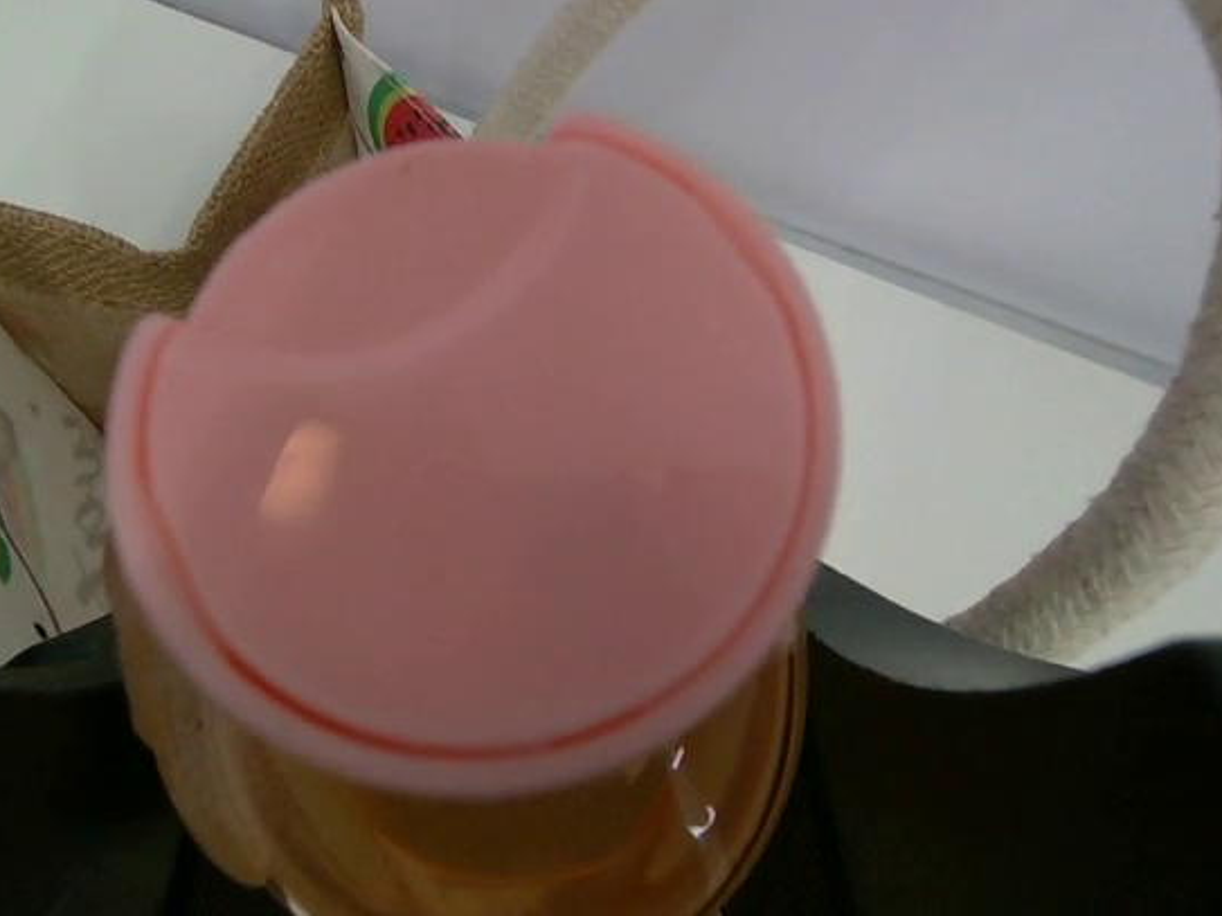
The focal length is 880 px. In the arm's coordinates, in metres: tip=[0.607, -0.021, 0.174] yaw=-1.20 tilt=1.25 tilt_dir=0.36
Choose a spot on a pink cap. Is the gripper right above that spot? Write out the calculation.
Pink cap: pixel (475, 453)
Spot straight below the gripper: (514, 487)
Gap right in the picture ≈ -0.005 m
Gap up in the picture ≈ -0.019 m (measured in the arm's xy plane; from this camera angle, the point appears above the landing spot)
Picture right, in the arm's axes = (cos(yaw), sin(yaw)) = (cos(-1.20), sin(-1.20)) = (0.362, -0.932)
Picture up, in the arm's axes = (-sin(yaw), cos(yaw)) = (0.932, 0.362)
Move = gap right × picture right + gap up × picture up = -0.005 × (0.362, -0.932) + (-0.019) × (0.932, 0.362) = (-0.020, -0.002) m
Target = tip + move = (0.607, -0.021) + (-0.020, -0.002) = (0.587, -0.023) m
Distance to move = √((-0.020)² + (-0.002)²) = 0.02010 m
Lined up (within 0.02 m)? 0.02010 ≥ 0.02, so no
